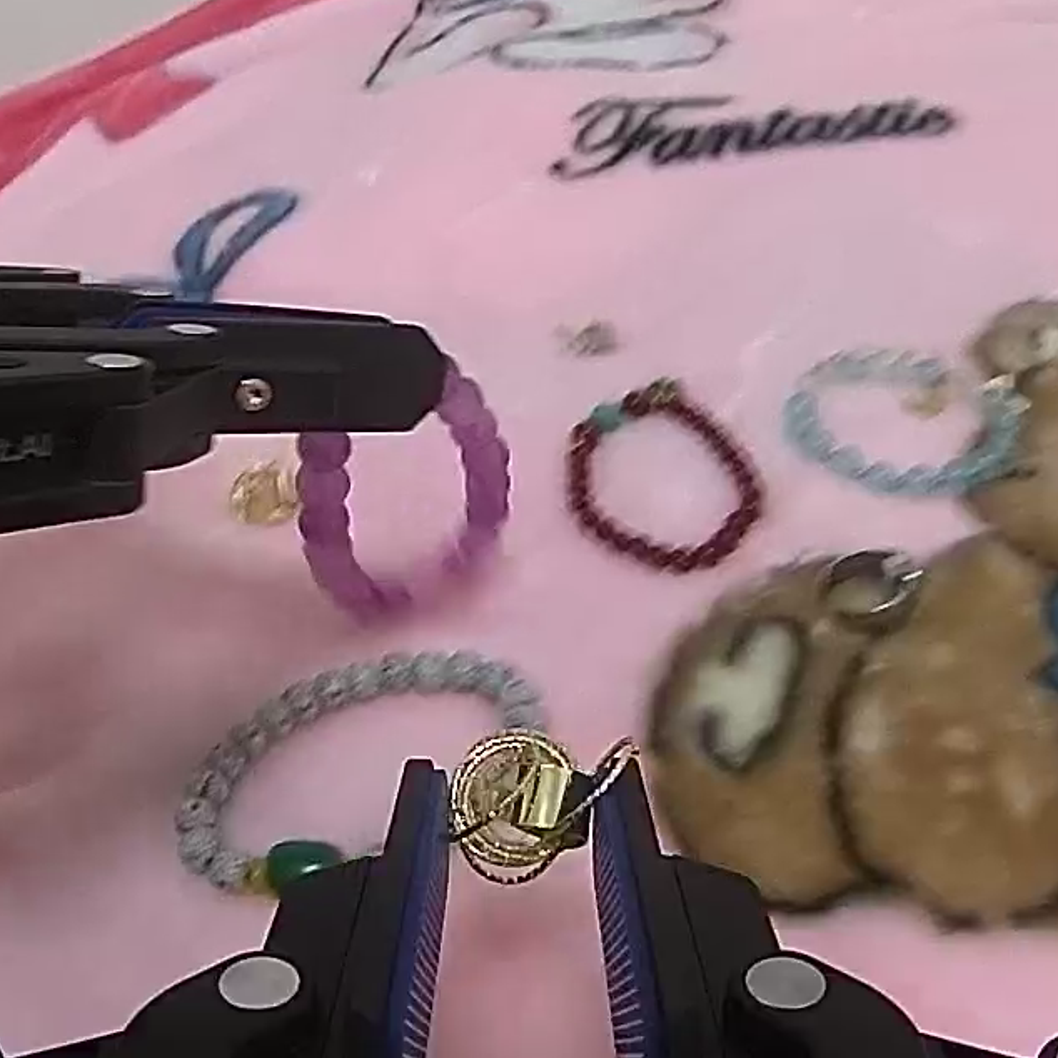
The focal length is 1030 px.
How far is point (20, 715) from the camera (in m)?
0.228
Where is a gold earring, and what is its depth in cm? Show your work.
Location: (514, 808)
Opposite edges: (525, 881), (545, 736)
Size in the image = sqrt((545 - 525)^2 + (881 - 736)^2) = 146 px
Physical size ≈ 2.1 cm
Depth = focal length * physical size / size in the image = 1030 * 2.1 / 146 = 14.8 cm
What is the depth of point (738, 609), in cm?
22.0
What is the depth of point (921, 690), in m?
0.191
